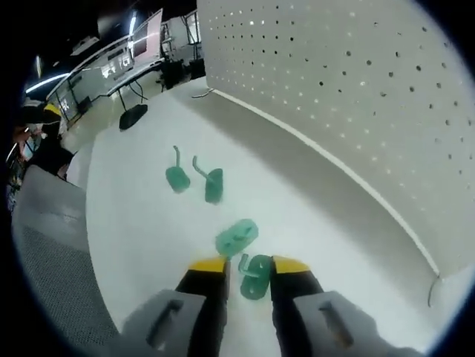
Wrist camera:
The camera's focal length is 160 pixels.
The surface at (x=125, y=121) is 1.5cm above the table.
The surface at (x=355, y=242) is 0.0cm above the table.
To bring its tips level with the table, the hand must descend 1.9cm.
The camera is 15.6cm above the table.
